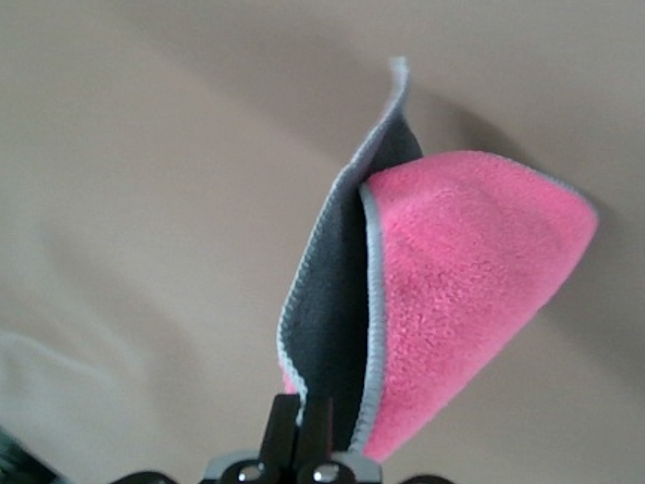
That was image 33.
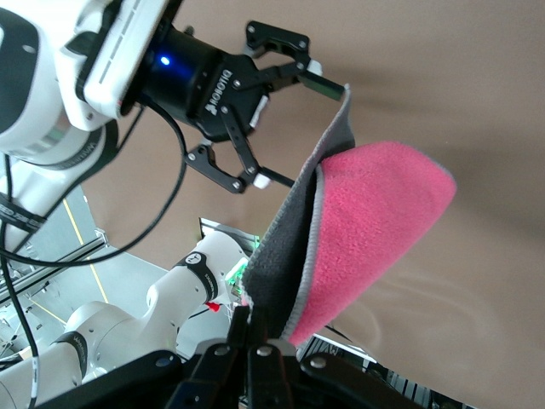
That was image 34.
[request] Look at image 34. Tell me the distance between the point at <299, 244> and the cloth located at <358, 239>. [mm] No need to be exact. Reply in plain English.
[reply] 33 millimetres
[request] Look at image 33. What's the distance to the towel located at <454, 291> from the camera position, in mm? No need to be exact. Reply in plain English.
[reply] Close to 178 millimetres.
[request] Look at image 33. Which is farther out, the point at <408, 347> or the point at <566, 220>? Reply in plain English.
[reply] the point at <566, 220>
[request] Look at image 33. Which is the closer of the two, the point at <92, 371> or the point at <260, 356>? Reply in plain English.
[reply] Should be the point at <260, 356>.
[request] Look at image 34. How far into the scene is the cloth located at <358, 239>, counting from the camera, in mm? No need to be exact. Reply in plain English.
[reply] Roughly 183 millimetres.
